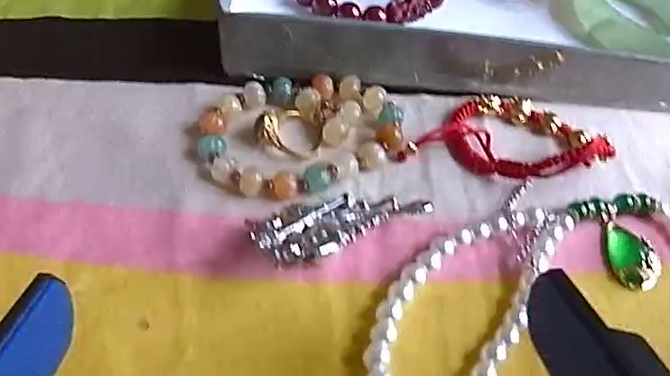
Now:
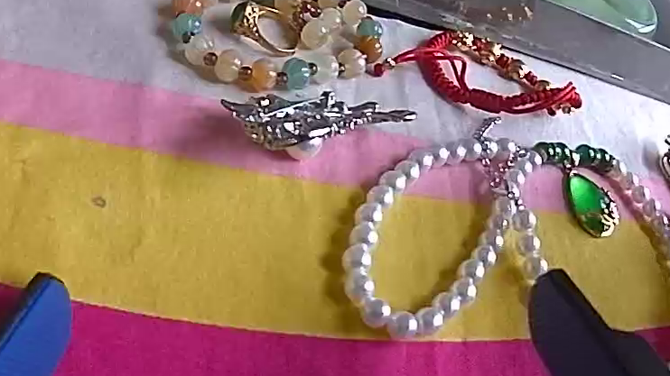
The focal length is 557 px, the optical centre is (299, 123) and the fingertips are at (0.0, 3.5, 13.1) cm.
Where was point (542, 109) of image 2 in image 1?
[575, 165]
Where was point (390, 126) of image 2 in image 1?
[411, 216]
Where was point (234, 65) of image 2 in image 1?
[256, 180]
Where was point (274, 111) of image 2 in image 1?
[293, 223]
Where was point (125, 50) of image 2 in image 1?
[159, 178]
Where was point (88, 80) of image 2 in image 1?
[128, 211]
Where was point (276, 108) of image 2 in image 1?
[297, 219]
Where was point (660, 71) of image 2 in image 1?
out of view
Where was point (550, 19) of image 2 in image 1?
[580, 63]
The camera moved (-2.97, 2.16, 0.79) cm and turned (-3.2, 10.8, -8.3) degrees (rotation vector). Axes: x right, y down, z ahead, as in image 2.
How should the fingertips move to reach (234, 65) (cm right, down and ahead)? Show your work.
Match in image 1: (256, 180)
Lens distortion: small
With the camera's turn undone = (256, 180) rotated by (3.2, -10.8, 8.3) degrees = (142, 135)
Parallax in x = 142 - 234 = -92 px
Pixels from centre = 142 - 299 = -157 px
Depth = (focal length * move right - pixels from centre * move ahead) / parallax = (557 * (-2.97) - (-157) * 0.79) / (-92) = (-1654.29 - (-124.03)) / (-92) = -1530.26 / (-92) = 16.6 cm
Right of the camera = (x - centre x) * depth / focal length = (234 - 299) * 16.6 / 557 = -1.9 cm
Down from the camera = (y - centre y) * depth / focal length = (65 - 123) * 16.6 / 557 = -1.7 cm
From the fingertips = (right, down, depth) - fingertips = (-1.9, -1.7, 16.6) - (0.0, 3.5, 13.1) = (-1.9, -5.2, 3.5) cm
Between the fingers? no
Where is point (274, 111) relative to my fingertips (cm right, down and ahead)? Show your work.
Match in image 1: (293, 223)
Lens distortion: small
With the camera's turn undone = (293, 223) rotated by (3.2, -10.8, 8.3) degrees = (175, 183)
Parallax in x = 175 - 274 = -99 px
Pixels from centre = 175 - 299 = -124 px
Depth = (focal length * move right - pixels from centre * move ahead) / parallax = (557 * (-2.97) - (-124) * 0.79) / (-99) = (-1654.29 - (-97.96)) / (-99) = -1556.33 / (-99) = 15.7 cm
Right of the camera = (x - centre x) * depth / focal length = (274 - 299) * 15.7 / 557 = -0.7 cm
Down from the camera = (y - centre y) * depth / focal length = (111 - 123) * 15.7 / 557 = -0.3 cm
From the fingertips = (right, down, depth) - fingertips = (-0.7, -0.3, 15.7) - (0.0, 3.5, 13.1) = (-0.7, -3.8, 2.6) cm
Between the fingers? no
